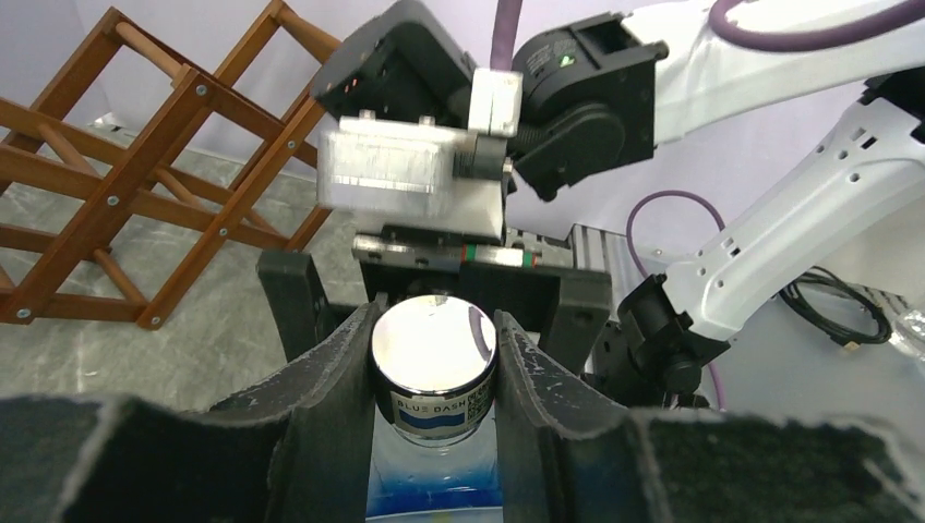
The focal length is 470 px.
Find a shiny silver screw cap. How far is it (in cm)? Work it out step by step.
Position in the image: (434, 340)
Edge pixels: (434, 295), (434, 438)
Apparent size = 438 - 295 = 143 px
Actual size: about 3.8 cm
Distance from the camera = focal length * actual size / apparent size = 470 * 3.8 / 143 = 12.5 cm
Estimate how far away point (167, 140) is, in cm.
34.8
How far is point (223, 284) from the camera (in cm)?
50.0
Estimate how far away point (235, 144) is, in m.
0.693
